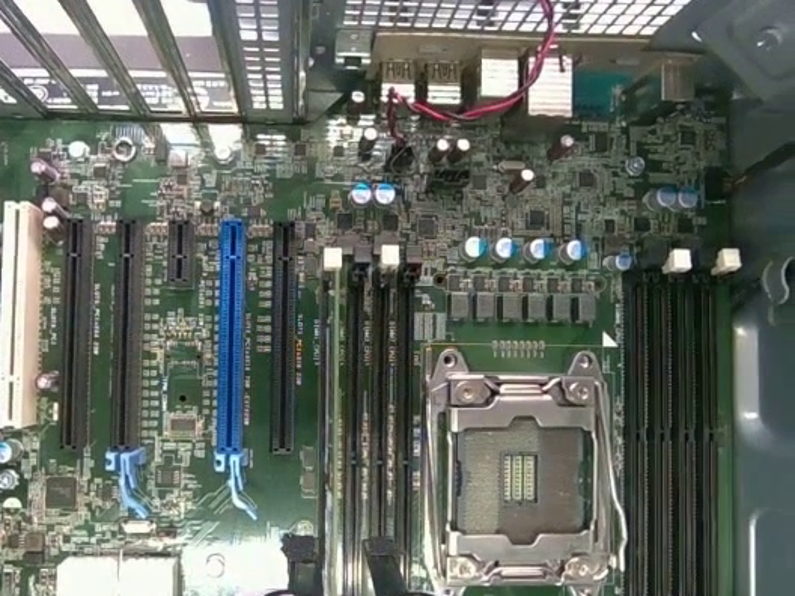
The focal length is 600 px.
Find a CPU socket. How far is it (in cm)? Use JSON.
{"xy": [521, 507], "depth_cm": 24.0}
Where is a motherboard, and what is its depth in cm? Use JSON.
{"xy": [338, 331], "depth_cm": 23.7}
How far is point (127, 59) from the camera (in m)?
0.197
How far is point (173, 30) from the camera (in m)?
0.179
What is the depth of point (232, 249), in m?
0.237
